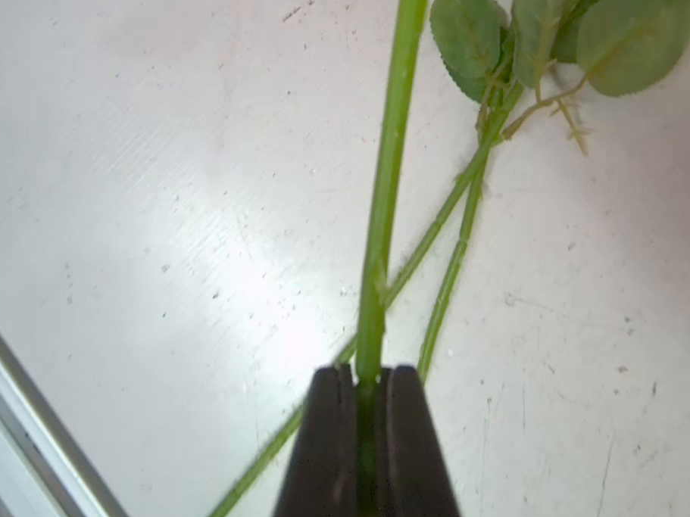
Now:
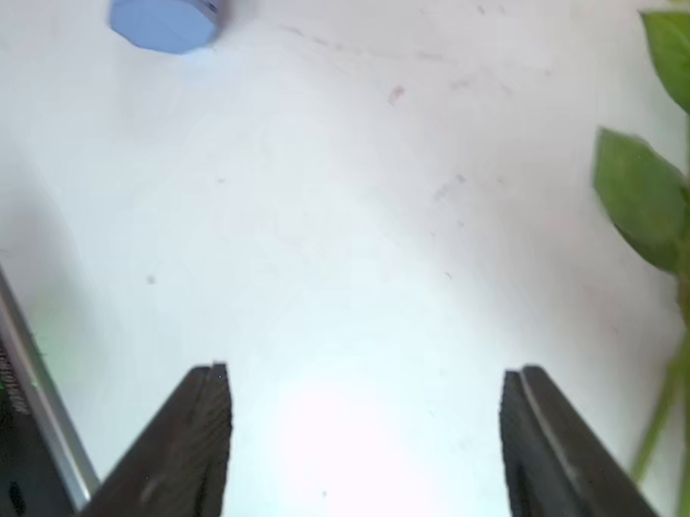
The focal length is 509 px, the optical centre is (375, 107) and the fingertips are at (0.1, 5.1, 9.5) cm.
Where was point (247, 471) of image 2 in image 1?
[92, 253]
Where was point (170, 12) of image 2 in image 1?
out of view
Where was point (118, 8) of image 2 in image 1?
out of view
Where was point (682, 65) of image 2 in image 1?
out of view
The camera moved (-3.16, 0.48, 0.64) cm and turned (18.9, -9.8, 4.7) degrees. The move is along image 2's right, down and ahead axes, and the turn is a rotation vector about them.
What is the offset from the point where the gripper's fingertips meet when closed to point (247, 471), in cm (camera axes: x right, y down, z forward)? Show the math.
In image 1: (92, 253)
Lens distortion: small
With the camera's turn undone = (92, 253) rotated by (-18.9, 9.8, -4.7) degrees = (181, 463)
Shift in x = 181 − 247 = -66 px
Pixels from centre = 181 − 375 = -194 px
Depth = (focal length × move right − pixels from centre × move ahead) / shift = (509 × (-3.16) − (-194) × 0.64) / (-66) = (-1608.44 − (-124.16)) / (-66) = -1484.28 / (-66) = 22.5 cm
Right of the camera ≈ -5.7 cm
Down from the camera ≈ 15.0 cm
Offset = (right, down, depth) − fingertips = (-5.7, 15.0, 22.5) − (0.1, 5.1, 9.5) = (-5.8, 9.9, 13.0) cm
Between the fingers? no
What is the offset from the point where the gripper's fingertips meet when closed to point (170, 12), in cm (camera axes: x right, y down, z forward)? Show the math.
In image 1: out of view, so can't triangulate
Estimated depth ≈ 29.5 cm
Right of the camera ≈ -11.9 cm
Down from the camera ≈ -5.1 cm
Offset = (right, down, depth) − fingertips = (-11.9, -5.1, 29.5) − (0.1, 5.1, 9.5) = (-12.0, -10.2, 20.0) cm
Between the fingers? no
